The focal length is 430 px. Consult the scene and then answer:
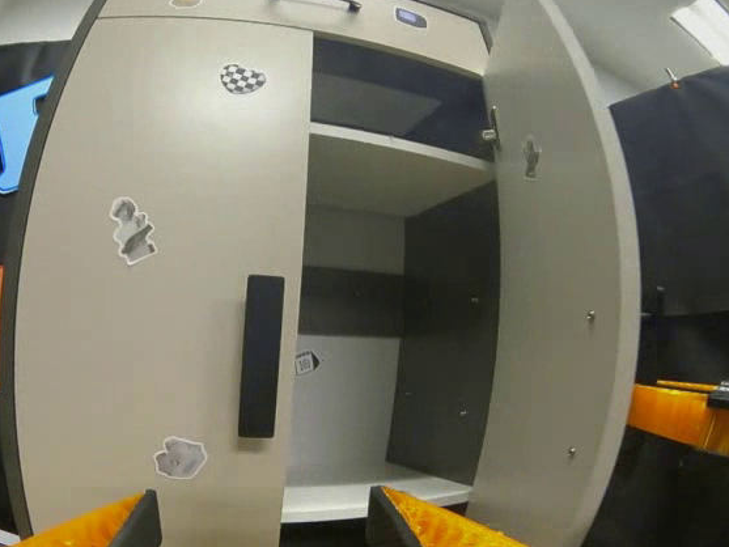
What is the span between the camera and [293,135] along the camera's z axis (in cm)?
37.7

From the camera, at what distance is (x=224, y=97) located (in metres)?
0.357

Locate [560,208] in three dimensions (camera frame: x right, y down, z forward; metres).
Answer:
(0.199, -0.076, 0.385)

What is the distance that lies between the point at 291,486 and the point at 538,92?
2.086 feet

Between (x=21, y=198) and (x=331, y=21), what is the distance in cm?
40.7

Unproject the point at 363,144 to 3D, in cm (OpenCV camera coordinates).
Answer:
(0.3, -15.4, 42.4)

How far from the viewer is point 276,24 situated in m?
0.396

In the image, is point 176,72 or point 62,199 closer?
point 62,199

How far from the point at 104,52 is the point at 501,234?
49.1 cm

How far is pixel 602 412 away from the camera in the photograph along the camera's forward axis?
310 millimetres

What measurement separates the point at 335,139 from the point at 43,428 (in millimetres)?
419

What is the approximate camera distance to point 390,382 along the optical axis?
0.698 metres

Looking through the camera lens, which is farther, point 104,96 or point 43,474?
point 104,96

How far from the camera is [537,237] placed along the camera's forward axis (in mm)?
418

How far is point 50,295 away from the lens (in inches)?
10.78

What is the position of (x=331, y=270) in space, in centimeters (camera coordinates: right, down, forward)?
(-5.3, -0.6, 68.0)

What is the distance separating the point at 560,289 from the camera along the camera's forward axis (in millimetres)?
381

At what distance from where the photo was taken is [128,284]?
0.304m

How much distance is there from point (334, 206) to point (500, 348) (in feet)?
1.193

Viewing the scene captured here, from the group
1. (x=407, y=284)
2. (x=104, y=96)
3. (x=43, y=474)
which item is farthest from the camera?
(x=407, y=284)

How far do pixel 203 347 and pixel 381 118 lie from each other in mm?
482

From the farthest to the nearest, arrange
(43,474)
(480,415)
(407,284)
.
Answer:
(407,284)
(480,415)
(43,474)
